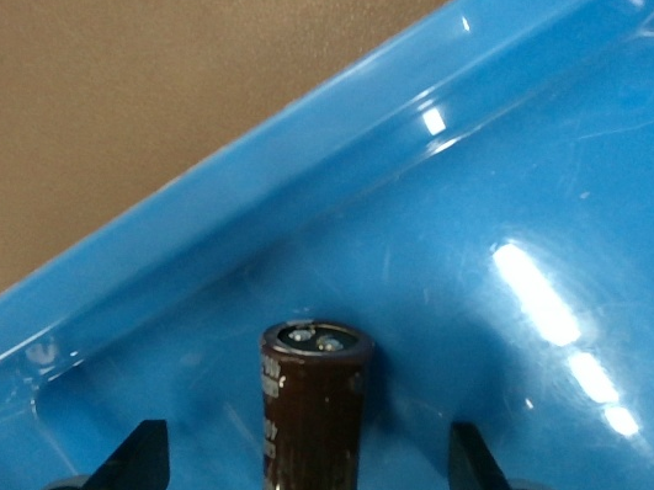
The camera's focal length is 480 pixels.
Q: Tell me how far into the scene the electrolytic capacitor seen at column 310, row 441 sits, measured from the camera. Report lengths in cm. Digits only.
A: 11.4
Q: Less than 5.8 centimeters between the lens and the spot at column 334, row 403? (yes/no)
A: no
Q: Range to the spot at column 32, row 363? Report lengths in cm. Digits only.
A: 13.3
Q: Which of these two is further from the camera: the spot at column 632, row 387, the spot at column 611, row 24?
A: spot at column 632, row 387
Q: Please compute the straight-line distance between the spot at column 611, row 24 and the electrolytic capacitor seen at column 310, row 441. Report lengths in cm. Digits only.
A: 12.1
Q: Find the depth of the spot at column 616, row 266. Report lengths in cm. Digits only.
A: 12.7
Q: So how far away from us is the spot at column 105, row 117 in this picture? Report lengths in cm. Digits only.
A: 13.9
